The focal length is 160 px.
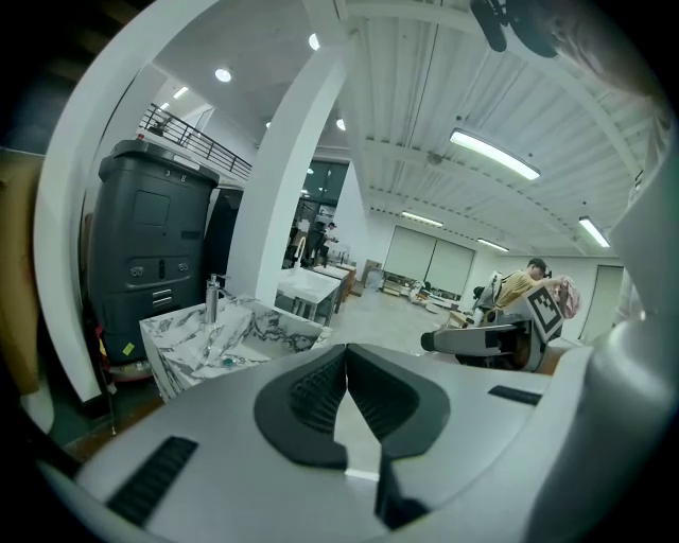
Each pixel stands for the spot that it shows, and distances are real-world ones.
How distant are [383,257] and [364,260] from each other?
2.148 feet

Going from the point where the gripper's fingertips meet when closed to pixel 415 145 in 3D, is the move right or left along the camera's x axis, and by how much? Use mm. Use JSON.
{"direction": "right", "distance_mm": 1092}

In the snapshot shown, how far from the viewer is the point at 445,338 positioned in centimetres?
15.6

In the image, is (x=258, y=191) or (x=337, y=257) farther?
(x=337, y=257)

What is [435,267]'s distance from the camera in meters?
5.032

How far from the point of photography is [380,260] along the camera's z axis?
530.7 centimetres

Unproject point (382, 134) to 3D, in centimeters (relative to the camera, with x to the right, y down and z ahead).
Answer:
(59.4, -200.6, 192.3)

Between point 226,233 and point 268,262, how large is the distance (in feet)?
1.439

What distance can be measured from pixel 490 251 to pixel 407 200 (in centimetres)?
378.7

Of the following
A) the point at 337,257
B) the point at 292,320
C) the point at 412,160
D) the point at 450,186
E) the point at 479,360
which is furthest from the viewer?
the point at 337,257

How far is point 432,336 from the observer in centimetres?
16.8

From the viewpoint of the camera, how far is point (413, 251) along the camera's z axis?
5.150 metres

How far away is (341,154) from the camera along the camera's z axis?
17.830 ft

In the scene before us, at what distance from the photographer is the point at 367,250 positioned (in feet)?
17.668

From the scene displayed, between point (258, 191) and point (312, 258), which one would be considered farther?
point (312, 258)

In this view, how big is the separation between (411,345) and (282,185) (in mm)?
2663

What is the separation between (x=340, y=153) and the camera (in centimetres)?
543.7

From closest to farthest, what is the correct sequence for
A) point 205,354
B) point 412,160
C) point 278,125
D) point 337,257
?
point 205,354 < point 278,125 < point 412,160 < point 337,257

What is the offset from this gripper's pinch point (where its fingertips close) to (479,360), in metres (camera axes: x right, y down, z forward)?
(0.156, 0.056, 0.032)

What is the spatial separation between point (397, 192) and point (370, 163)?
127.1 cm

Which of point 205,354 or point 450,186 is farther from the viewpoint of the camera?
point 450,186

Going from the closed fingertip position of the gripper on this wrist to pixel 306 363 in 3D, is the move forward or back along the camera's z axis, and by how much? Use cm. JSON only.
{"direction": "back", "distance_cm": 3.2}

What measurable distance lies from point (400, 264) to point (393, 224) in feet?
4.574

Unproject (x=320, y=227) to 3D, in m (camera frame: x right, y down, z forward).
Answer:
(-0.403, -0.789, 2.948)

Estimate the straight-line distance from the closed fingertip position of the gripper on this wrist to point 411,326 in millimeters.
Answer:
3517

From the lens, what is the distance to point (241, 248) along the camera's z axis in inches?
30.91

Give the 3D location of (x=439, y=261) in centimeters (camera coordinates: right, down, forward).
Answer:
(332.6, -26.7, 498.4)
